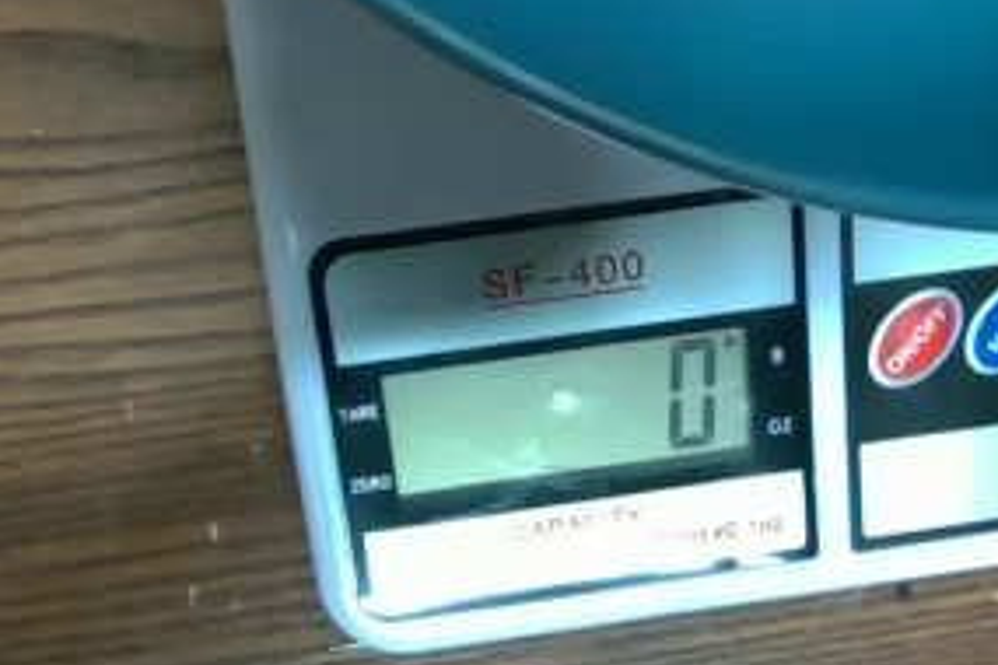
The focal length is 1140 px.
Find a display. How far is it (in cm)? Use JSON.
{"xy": [534, 418], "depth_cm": 16.2}
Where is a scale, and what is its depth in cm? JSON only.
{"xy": [674, 393], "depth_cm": 16.3}
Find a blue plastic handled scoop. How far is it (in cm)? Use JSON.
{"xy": [971, 8], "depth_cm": 13.7}
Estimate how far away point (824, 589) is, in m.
0.172
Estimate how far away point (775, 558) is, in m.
0.170
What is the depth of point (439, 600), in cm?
16.7
